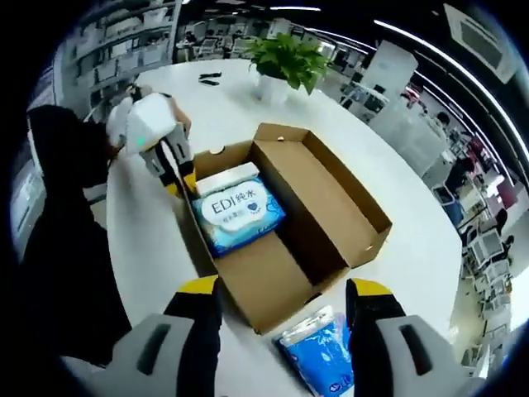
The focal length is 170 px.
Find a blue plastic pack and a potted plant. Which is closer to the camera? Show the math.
Blue plastic pack: pixel (235, 215), depth ~ 25.8 cm
Potted plant: pixel (282, 59), depth ~ 48.4 cm
Depths: 25.8 < 48.4
Answer: blue plastic pack
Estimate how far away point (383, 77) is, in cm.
331.8
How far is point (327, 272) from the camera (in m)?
0.255
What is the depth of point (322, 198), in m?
0.304
